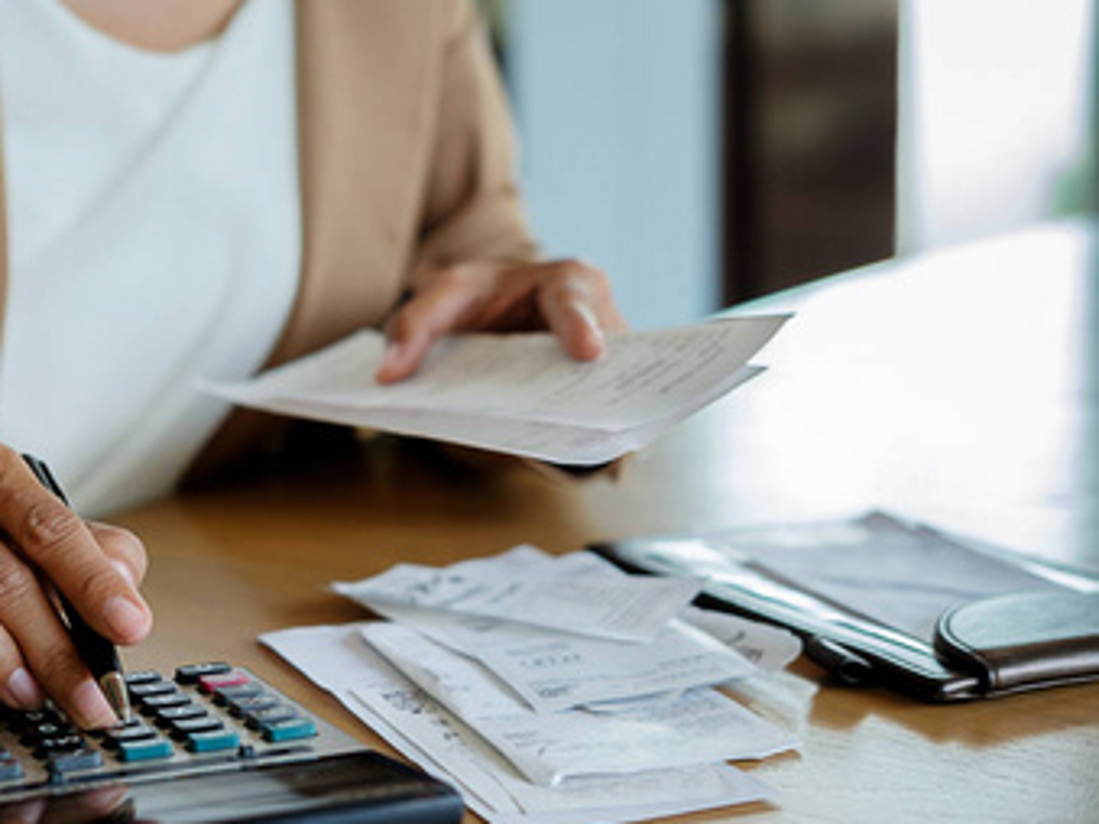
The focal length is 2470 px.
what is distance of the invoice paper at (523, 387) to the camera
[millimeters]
1074 mm
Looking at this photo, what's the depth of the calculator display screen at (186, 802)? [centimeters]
70.0 cm
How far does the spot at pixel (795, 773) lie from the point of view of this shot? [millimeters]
771 mm
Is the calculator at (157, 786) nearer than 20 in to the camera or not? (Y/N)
N
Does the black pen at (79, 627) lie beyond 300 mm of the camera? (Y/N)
Y
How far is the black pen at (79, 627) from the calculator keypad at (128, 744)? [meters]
0.069 m
